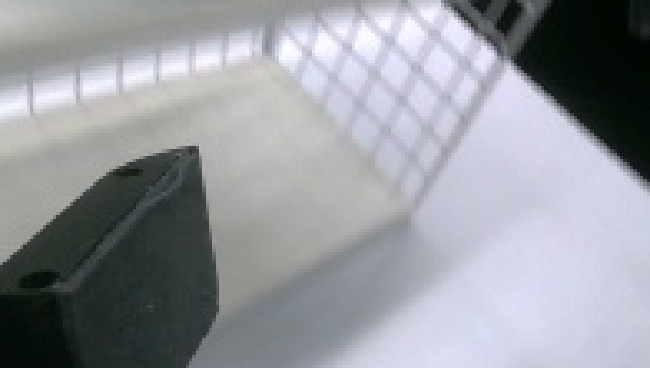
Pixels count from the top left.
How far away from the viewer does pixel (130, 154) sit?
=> 408 mm or so.
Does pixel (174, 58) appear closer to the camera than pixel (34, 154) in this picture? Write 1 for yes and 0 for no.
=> 0
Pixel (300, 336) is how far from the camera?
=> I'd say 379 mm.
